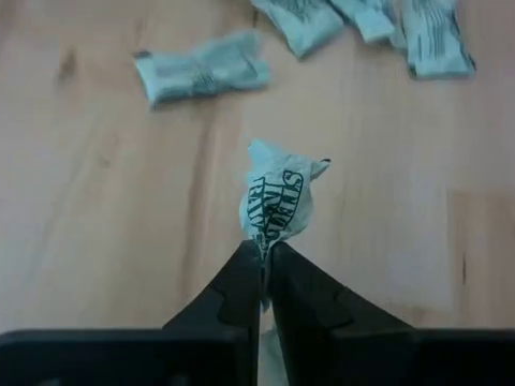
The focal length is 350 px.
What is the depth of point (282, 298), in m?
0.084
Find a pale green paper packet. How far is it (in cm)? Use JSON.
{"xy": [222, 68], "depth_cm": 15.3}
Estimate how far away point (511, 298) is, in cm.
12.7
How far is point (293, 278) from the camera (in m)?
0.078
